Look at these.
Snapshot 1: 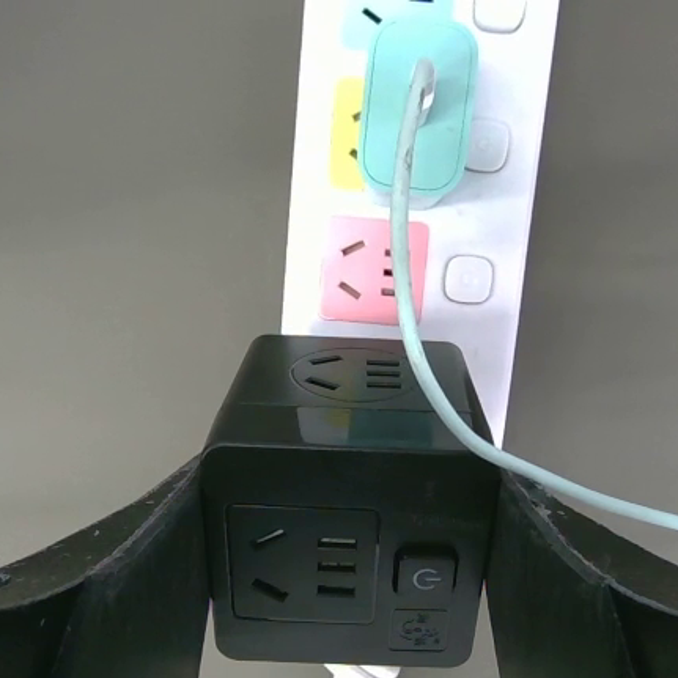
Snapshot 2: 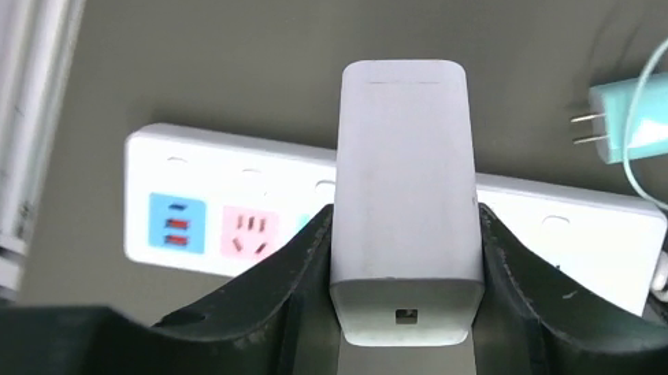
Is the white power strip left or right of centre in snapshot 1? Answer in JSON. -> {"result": "right"}
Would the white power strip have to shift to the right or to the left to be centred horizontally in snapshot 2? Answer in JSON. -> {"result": "right"}
